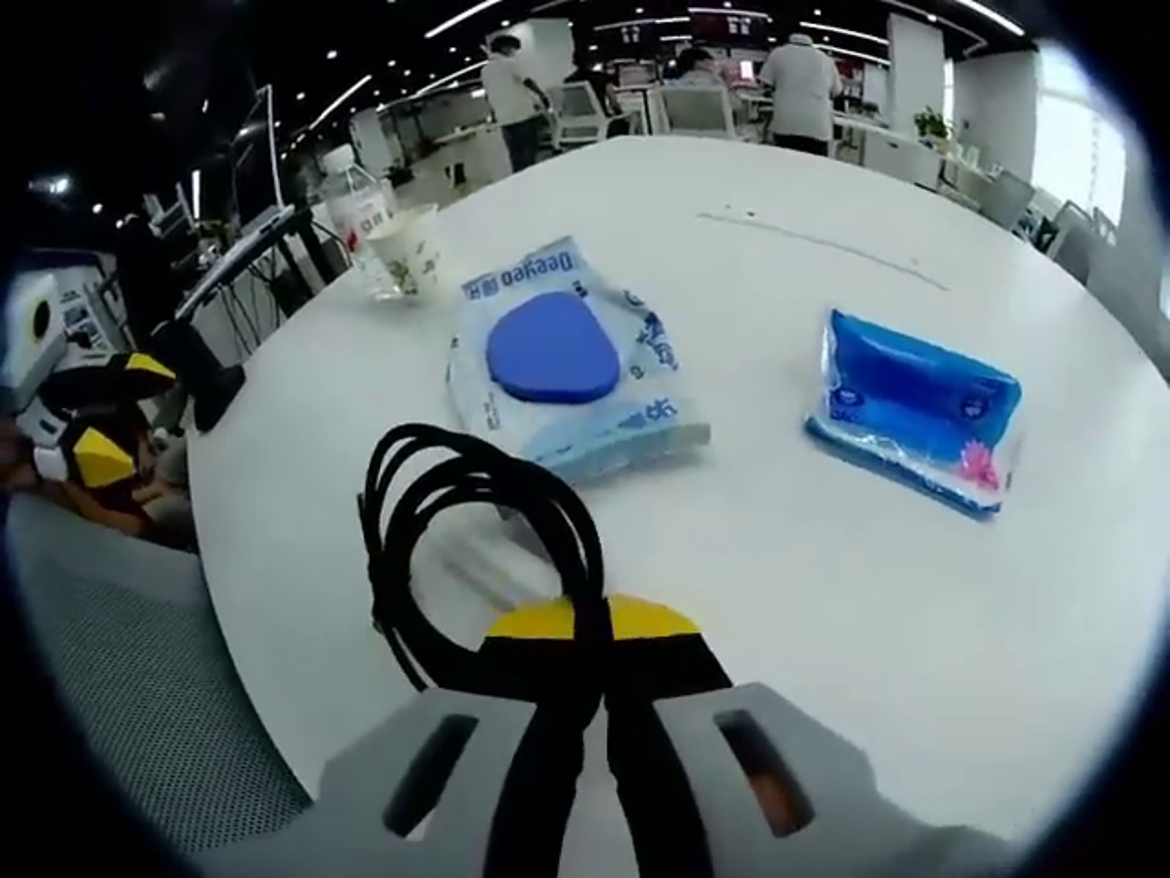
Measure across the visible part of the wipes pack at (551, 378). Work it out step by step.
Physical size ≈ 12.9 cm
Endpoints: (461, 420), (662, 327)
Apparent size = √((662 - 461)² + (420 - 327)²) = 221 px
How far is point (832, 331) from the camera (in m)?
0.172
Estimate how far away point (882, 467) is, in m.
0.154
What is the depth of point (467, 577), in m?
0.157
